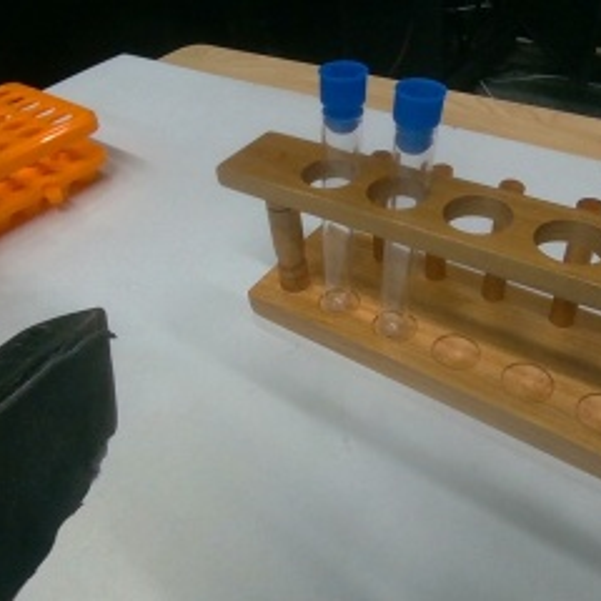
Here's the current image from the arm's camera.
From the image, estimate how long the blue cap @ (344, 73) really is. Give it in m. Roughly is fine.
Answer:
It measures roughly 0.02 m.
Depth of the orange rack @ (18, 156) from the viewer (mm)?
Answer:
Maybe 339 mm.
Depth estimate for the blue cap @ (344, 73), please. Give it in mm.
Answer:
Close to 182 mm.
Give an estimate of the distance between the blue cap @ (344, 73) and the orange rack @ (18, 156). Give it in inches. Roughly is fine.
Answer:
They're about 10 in apart.
